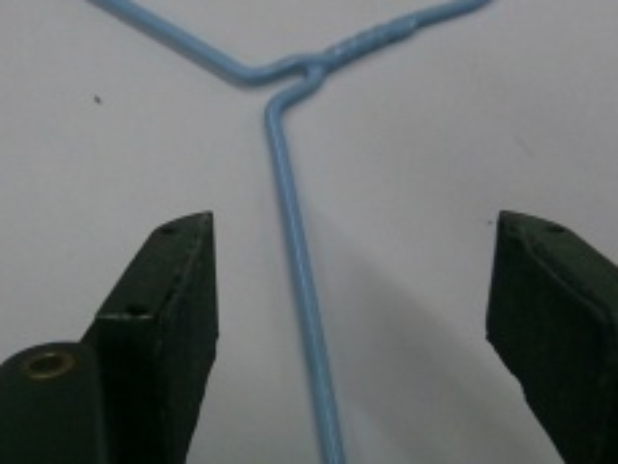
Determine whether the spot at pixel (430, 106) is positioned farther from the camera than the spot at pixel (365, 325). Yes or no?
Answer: Yes.
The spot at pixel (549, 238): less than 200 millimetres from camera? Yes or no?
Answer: Yes.
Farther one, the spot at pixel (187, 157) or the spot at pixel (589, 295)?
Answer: The spot at pixel (187, 157).
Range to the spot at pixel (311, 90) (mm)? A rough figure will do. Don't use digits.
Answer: One hundred sixty-one millimetres.
